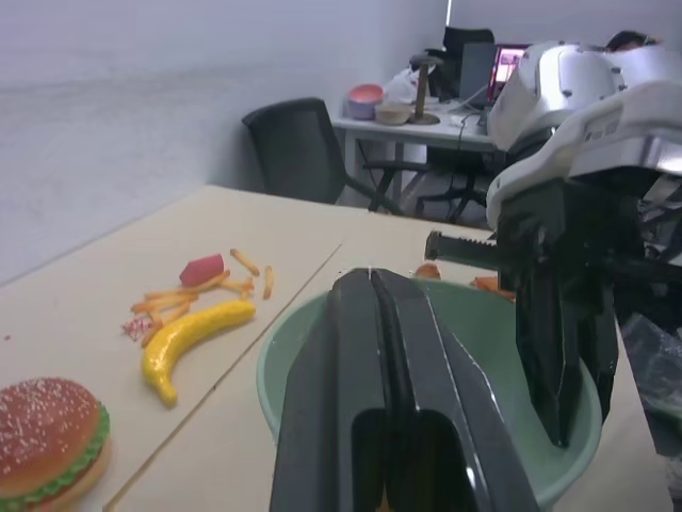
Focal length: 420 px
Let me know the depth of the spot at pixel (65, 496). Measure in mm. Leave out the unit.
278
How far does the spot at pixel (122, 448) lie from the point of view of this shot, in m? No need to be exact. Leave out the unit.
0.33
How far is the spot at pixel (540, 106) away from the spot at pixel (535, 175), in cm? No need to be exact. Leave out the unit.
6
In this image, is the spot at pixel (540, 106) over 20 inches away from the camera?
No
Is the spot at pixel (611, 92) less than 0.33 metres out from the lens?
Yes
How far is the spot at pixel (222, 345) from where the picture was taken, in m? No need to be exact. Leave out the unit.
0.45
